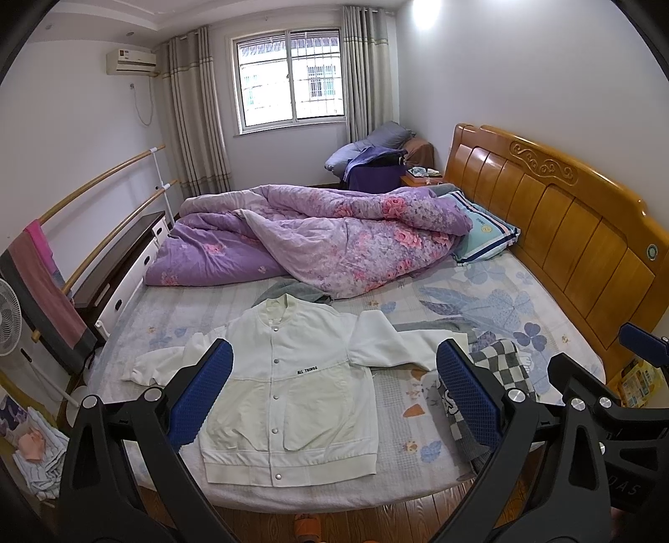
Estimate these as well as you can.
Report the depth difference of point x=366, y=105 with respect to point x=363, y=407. ~2.12 m
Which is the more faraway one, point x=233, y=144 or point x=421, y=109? point x=233, y=144
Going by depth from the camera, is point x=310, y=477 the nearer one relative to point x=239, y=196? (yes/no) yes
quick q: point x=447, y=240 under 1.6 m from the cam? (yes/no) yes
